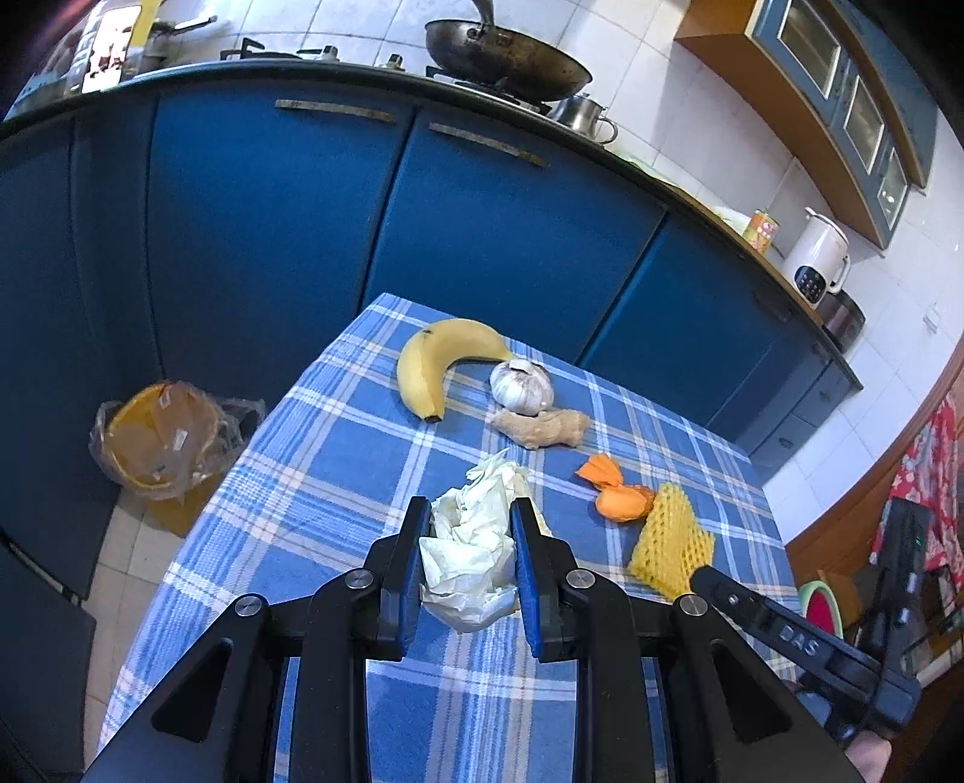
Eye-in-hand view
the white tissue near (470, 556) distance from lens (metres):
0.099
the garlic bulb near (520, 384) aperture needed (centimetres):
5.1
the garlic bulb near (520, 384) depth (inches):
11.9
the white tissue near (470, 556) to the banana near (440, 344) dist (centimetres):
22.2
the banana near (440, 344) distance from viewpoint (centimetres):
29.8
